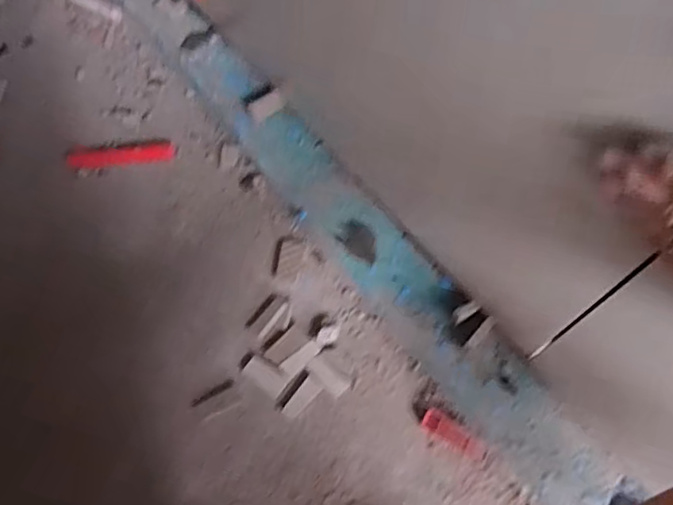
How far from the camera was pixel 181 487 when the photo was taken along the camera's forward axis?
58.7cm

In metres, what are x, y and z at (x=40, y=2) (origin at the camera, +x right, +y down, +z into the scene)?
(-0.460, -0.387, 0.880)

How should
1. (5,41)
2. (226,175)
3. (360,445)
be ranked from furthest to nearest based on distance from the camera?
(5,41)
(226,175)
(360,445)

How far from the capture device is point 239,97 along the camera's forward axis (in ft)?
2.443

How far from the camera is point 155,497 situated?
1.917 feet

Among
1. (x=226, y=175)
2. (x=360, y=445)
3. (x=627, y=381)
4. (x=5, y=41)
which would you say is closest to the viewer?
(x=627, y=381)

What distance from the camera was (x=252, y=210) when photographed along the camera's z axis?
0.717 metres

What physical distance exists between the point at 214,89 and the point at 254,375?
0.387 meters

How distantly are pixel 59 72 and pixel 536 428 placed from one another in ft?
2.594

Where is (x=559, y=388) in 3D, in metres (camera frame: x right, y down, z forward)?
(0.226, 0.138, 0.576)

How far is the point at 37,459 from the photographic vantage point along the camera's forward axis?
2.145ft

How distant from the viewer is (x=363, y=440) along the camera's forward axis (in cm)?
61.0

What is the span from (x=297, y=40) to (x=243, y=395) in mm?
450

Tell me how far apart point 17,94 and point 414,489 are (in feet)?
2.511

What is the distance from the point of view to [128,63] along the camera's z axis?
0.828 metres

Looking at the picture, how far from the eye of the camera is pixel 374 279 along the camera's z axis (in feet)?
2.138

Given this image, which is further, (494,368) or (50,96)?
(50,96)

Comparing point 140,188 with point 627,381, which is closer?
point 627,381

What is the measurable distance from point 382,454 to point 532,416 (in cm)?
16.1

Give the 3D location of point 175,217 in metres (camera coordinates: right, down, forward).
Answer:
(-0.206, -0.045, 0.726)

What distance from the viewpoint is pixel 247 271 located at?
693mm

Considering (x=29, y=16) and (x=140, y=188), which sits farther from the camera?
(x=29, y=16)

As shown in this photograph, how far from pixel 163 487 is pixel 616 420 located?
461 millimetres
